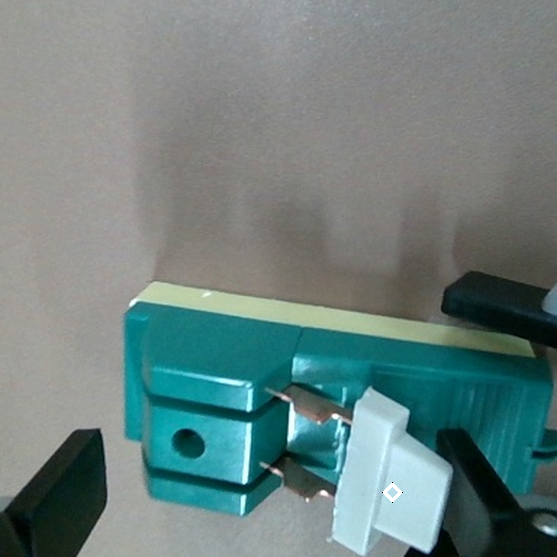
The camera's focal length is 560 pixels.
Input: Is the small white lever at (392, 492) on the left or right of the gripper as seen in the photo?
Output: right
